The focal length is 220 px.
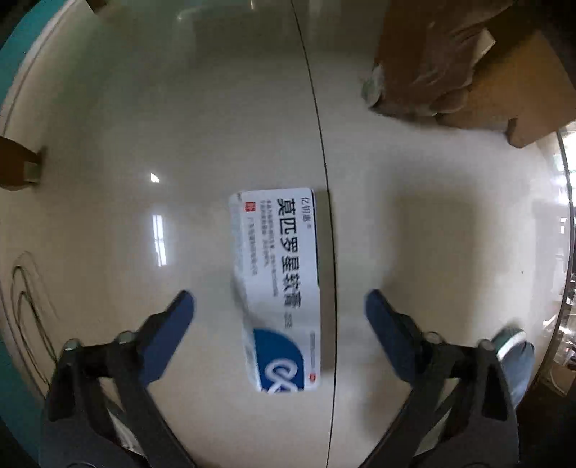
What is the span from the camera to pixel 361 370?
0.14m

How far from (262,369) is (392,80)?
18.9 centimetres

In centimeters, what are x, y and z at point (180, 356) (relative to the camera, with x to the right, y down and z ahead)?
(-7.7, 9.7, 14.1)

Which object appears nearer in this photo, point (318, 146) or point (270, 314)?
point (270, 314)

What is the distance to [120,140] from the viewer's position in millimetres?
135

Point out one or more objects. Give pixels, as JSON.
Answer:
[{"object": "chair leg", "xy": [18, 166]}, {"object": "shoe", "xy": [514, 345]}]

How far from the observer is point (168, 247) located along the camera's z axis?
13.8 centimetres

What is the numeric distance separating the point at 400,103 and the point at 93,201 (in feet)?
0.79

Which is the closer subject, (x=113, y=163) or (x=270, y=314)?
(x=270, y=314)

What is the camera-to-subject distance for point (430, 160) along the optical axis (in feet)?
0.43

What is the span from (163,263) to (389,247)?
15.5 centimetres

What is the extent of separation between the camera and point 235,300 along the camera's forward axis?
139mm

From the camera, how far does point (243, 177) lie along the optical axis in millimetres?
136

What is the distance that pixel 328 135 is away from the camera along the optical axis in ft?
0.44

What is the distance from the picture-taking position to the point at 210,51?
13.1cm

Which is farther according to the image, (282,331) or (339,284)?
(339,284)

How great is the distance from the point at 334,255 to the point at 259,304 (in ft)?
0.19

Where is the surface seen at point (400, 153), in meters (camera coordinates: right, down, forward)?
(0.085, -0.056, 0.132)
